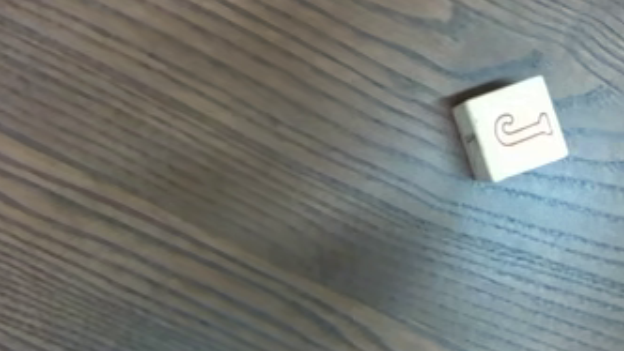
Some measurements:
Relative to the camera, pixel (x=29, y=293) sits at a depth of 25.0 cm.
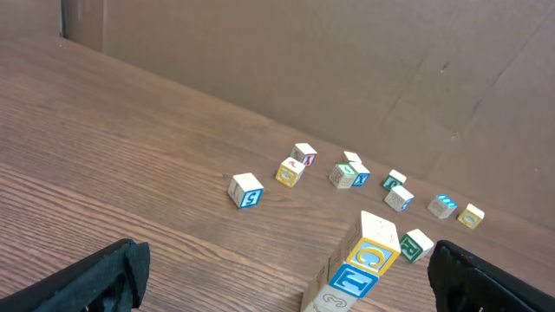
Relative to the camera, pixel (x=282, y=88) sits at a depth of 61.2 cm.
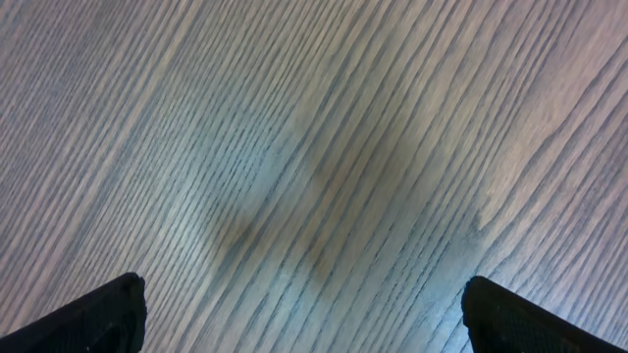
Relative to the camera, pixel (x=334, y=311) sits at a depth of 19.0 cm.
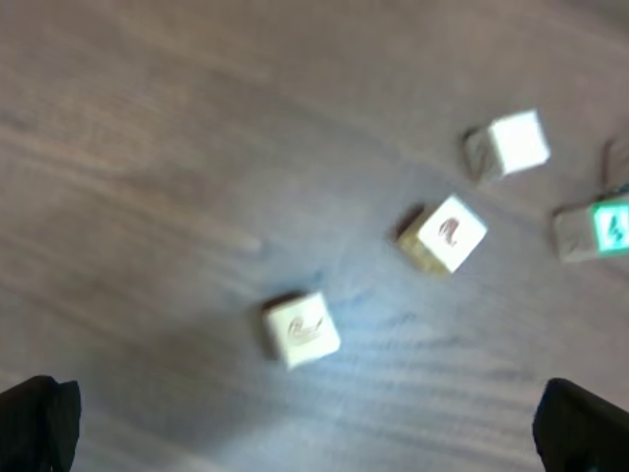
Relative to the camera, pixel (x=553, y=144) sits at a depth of 31.9 cm.
